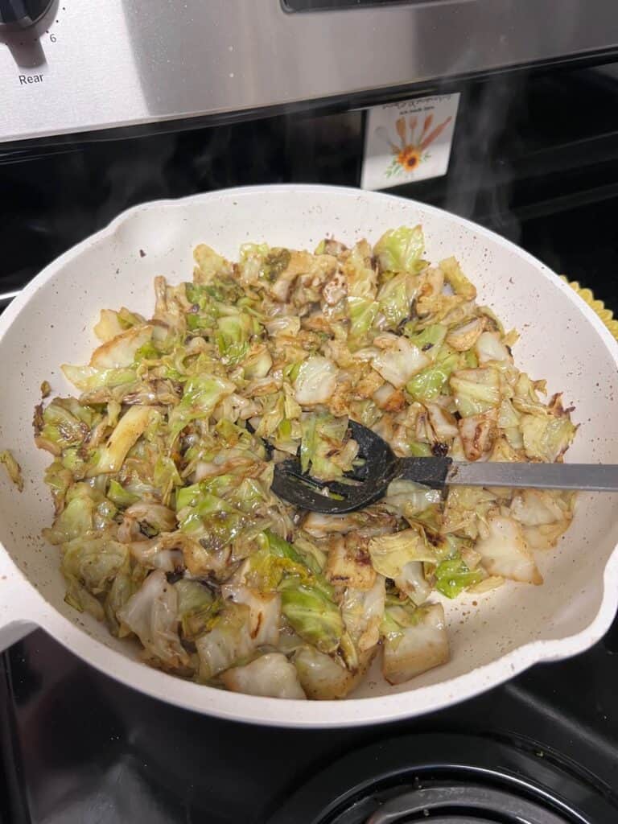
Prompt: Depth difference? the flower design sticker at (409, 141) vs. the spatula head at (344, 488). Answer in inches. Roughly is fine. Return JSON.
Response: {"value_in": 3}

Prompt: How far back from the lens is the spot at pixel (293, 319) (inches)? Roughly is fine. Return JSON.
Response: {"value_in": 17}

Prompt: Please report the distance between the lens and the spot at pixel (112, 441). Answer in inches. Roughly is fine. Return JSON.
Response: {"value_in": 15}

Prompt: In this picture, how far from the camera is the spot at pixel (80, 26) (inches)? Roughly is fine. Return JSON.
Response: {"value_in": 13}

Prompt: Can you estimate how far the spot at pixel (112, 441) is from the flower design sticker at (409, 141) (inches)? Roughly is fine. Return JSON.
Response: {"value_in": 9}

